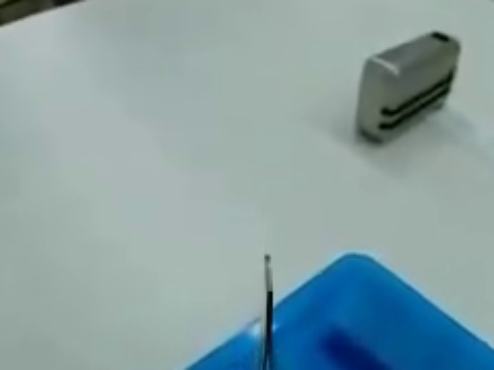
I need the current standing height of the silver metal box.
As it sits, the silver metal box is 6.9cm tall.

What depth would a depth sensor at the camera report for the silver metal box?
From where the picture was taken, the silver metal box is about 30.8cm away.

